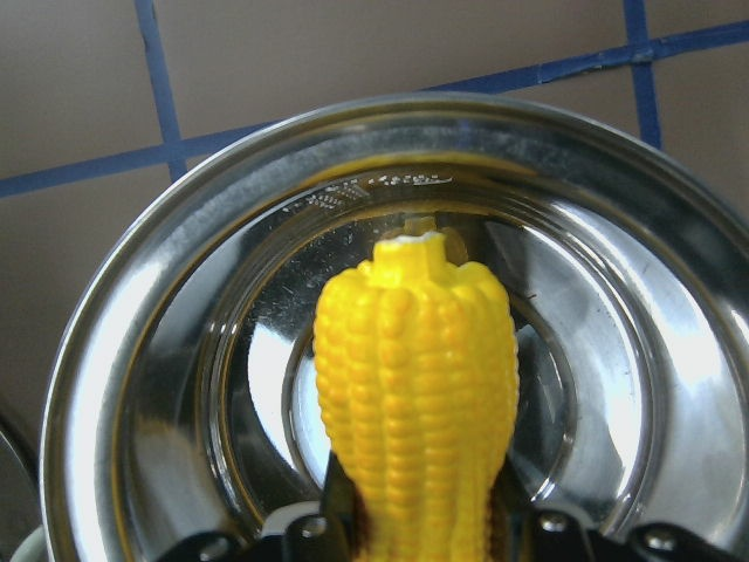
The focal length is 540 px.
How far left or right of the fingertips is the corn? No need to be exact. Measured sideways from the fingers, the position of the corn is 3 millimeters to the left.
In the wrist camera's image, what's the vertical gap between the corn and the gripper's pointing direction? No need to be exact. The up/down move of the end effector in its own frame that lines it up with the corn is 41 millimeters up.
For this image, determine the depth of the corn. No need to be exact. The range from the camera to the corn is 123 millimeters.
